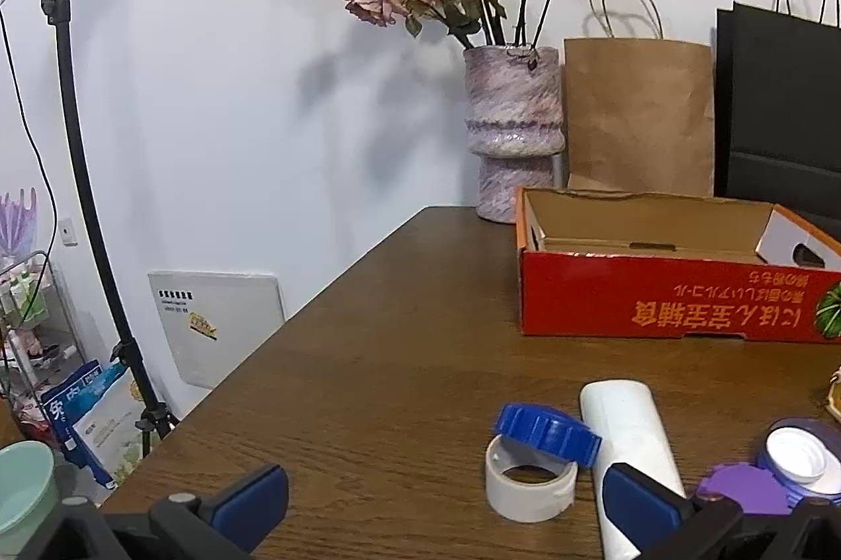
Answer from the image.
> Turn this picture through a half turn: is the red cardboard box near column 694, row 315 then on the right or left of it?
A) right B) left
B)
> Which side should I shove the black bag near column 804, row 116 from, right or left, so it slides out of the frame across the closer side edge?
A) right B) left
B)
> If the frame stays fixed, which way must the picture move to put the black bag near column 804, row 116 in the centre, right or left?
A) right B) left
B)
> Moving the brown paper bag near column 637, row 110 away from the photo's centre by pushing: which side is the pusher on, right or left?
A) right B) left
B)
